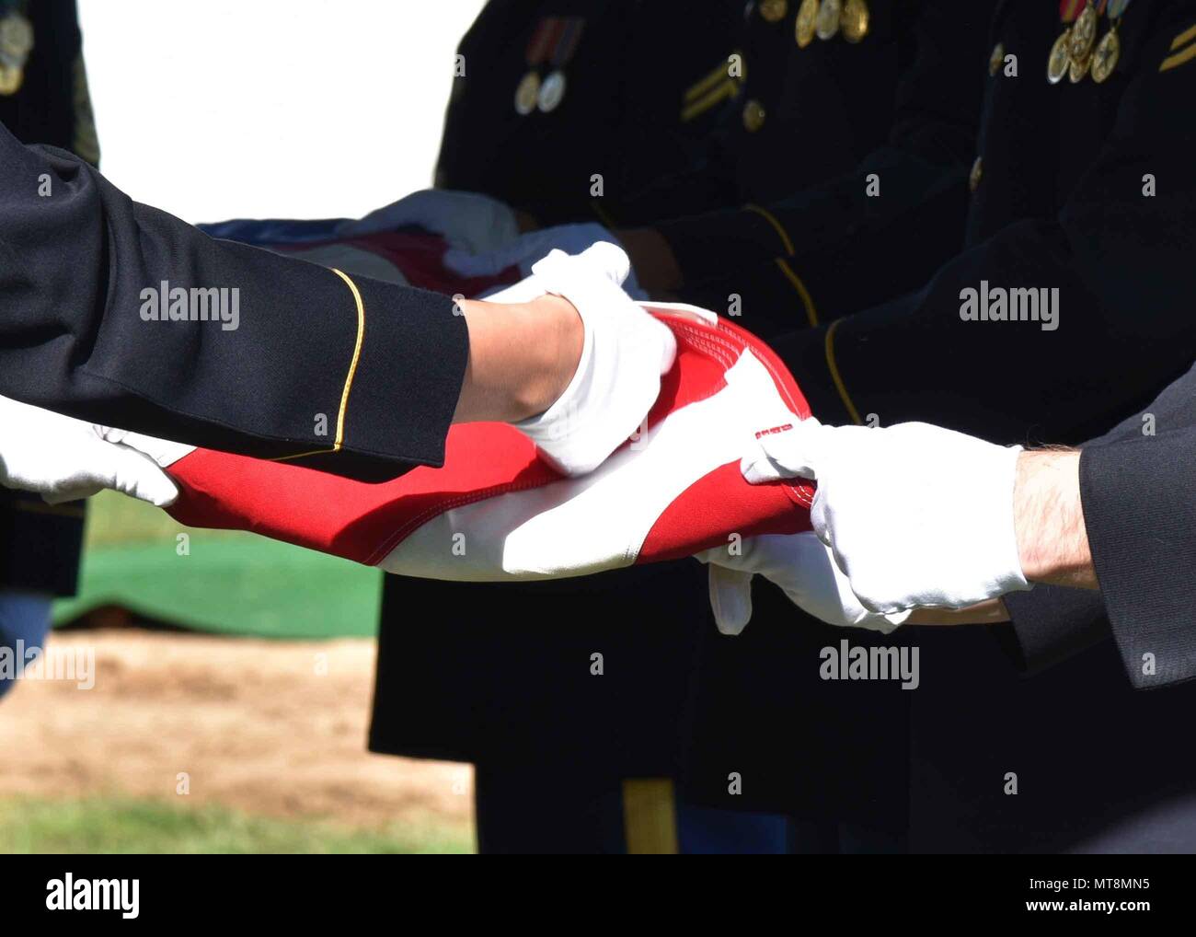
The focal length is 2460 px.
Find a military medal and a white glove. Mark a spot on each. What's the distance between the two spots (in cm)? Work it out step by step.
Military medal: at (558, 63), depth: about 201.4 cm
White glove: at (905, 509), depth: about 132.8 cm
Offset in the image plane: about 40.4 cm
Depth offset = 201.4 - 132.8 = 68.6 cm
Total distance = sqrt(offset in the image plane^2 + depth offset^2) = sqrt(40.4^2 + 68.6^2) = 79.6 cm
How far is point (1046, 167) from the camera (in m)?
1.678
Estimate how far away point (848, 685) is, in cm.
176.6
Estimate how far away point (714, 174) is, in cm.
202.6
